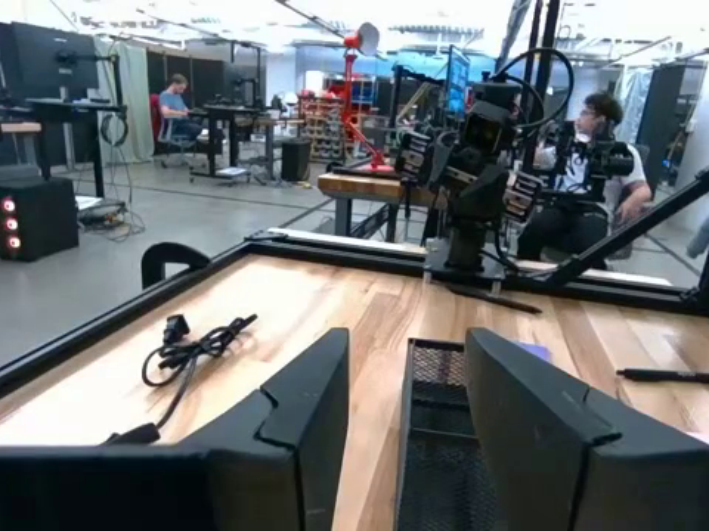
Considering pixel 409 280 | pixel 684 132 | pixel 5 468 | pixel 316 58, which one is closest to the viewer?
pixel 5 468

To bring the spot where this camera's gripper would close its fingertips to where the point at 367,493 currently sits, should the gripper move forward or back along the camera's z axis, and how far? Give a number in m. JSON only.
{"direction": "forward", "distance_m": 0.222}

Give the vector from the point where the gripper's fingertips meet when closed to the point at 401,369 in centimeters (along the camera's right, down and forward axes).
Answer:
(3.5, 8.8, 38.6)

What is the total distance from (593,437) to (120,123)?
4957 millimetres

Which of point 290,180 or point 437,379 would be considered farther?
point 290,180

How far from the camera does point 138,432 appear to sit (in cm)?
35.9

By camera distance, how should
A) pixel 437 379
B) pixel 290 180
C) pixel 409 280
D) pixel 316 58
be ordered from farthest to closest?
1. pixel 290 180
2. pixel 316 58
3. pixel 409 280
4. pixel 437 379

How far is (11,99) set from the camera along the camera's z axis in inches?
124.00

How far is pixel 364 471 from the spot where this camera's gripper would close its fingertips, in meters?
0.278

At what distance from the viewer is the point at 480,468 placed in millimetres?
360

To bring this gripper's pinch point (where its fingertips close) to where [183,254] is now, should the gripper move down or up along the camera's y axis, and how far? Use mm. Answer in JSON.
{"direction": "up", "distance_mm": 36}

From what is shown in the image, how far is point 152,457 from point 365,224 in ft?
6.693

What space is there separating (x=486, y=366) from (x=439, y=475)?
29.8 cm

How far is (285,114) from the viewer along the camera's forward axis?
5.297m

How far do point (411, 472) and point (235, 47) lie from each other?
5453 millimetres

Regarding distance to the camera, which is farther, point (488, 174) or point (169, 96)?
point (169, 96)

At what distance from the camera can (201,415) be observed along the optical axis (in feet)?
1.326

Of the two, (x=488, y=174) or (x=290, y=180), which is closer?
(x=488, y=174)

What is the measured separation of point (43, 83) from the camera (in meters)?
3.364

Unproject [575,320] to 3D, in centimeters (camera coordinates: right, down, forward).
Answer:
(30.0, 7.5, 63.9)

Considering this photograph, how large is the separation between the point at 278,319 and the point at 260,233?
32.2 cm

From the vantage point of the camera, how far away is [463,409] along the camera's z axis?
0.432 m

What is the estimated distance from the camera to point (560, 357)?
538 mm

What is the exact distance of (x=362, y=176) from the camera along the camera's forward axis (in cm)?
186.3

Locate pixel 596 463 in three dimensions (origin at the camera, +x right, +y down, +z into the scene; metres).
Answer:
(0.029, 0.024, 0.056)

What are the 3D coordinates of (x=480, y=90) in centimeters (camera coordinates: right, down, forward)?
(15.6, -21.6, 58.5)

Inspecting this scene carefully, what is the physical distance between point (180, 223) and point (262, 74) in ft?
7.042
